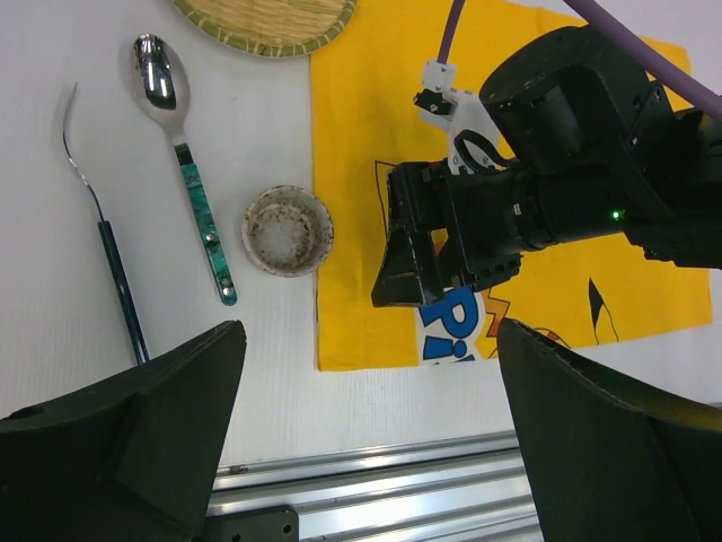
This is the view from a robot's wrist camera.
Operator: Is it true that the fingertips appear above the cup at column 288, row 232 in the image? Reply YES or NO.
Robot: NO.
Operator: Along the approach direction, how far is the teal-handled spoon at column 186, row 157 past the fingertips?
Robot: Around 20.5 cm.
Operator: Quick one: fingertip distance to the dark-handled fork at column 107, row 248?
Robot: Around 25.2 cm.
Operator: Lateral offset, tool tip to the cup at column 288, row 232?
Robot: Left: 6.9 cm.
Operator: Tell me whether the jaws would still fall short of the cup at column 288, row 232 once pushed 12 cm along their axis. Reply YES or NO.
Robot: YES.
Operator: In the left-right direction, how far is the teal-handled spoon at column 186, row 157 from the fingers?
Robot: Left: 14.3 cm.
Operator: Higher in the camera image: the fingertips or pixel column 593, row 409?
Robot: The fingertips.
